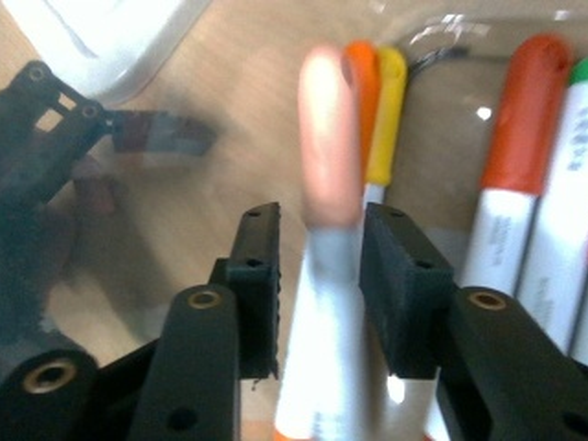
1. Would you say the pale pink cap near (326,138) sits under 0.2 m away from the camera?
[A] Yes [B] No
[A] Yes
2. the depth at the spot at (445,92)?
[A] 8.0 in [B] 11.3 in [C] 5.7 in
[C] 5.7 in
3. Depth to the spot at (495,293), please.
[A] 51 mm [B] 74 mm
[B] 74 mm
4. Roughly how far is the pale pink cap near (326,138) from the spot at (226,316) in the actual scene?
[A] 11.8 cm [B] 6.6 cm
[B] 6.6 cm
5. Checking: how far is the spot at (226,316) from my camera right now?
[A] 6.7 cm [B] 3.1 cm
[A] 6.7 cm
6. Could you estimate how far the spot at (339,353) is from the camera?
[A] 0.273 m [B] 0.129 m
[B] 0.129 m
